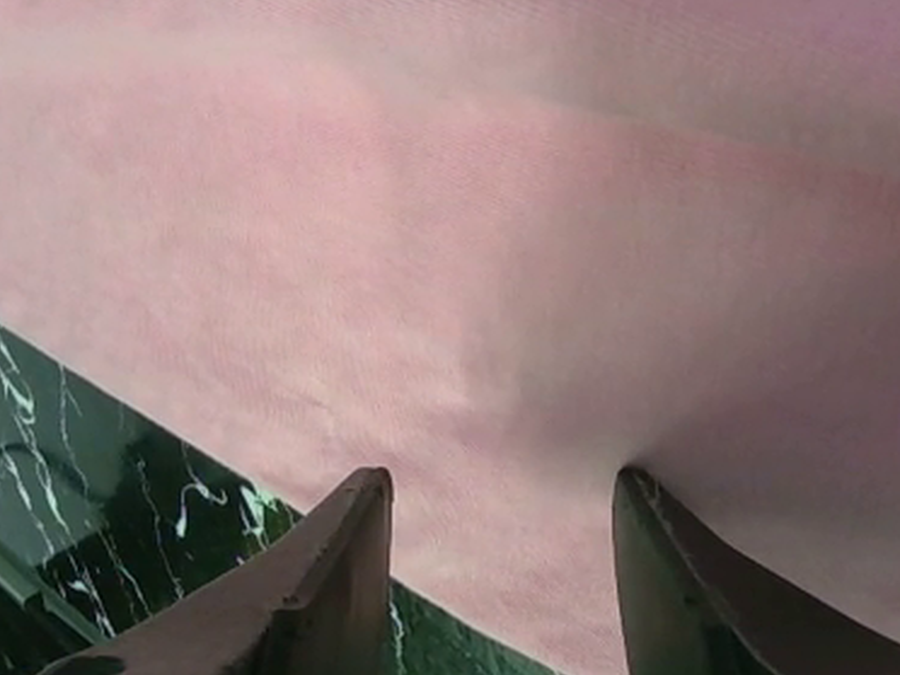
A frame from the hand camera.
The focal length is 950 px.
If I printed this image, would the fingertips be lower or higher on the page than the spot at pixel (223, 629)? Higher
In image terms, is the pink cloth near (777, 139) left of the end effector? No
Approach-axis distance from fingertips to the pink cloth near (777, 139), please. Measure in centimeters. 1.0
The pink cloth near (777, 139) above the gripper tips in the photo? Yes
